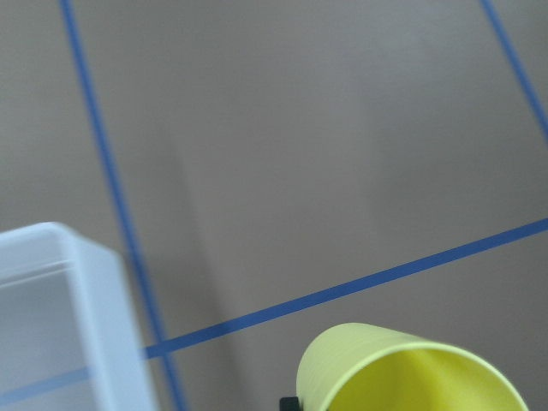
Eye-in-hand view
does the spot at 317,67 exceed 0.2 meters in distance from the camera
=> yes
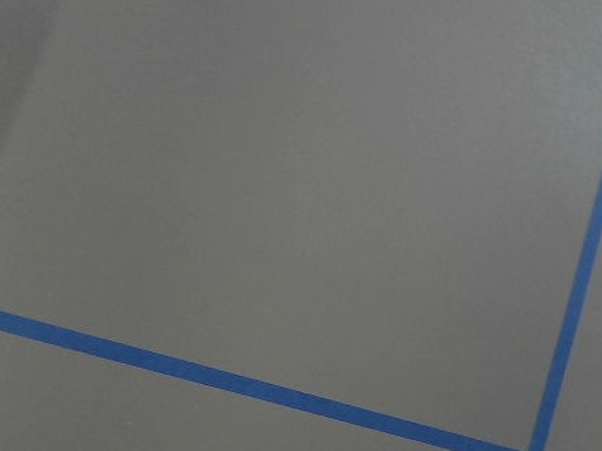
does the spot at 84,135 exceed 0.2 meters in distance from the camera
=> yes
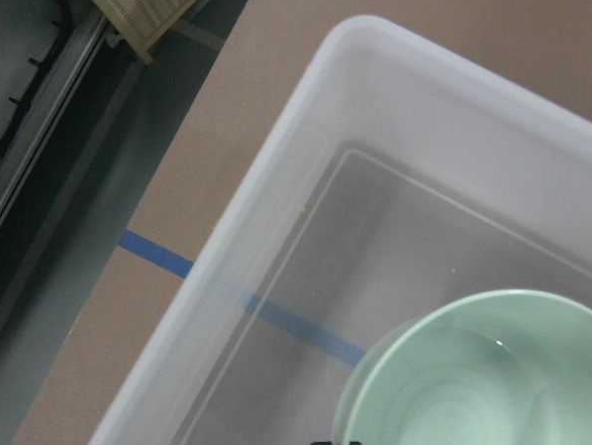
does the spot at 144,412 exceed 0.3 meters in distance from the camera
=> no
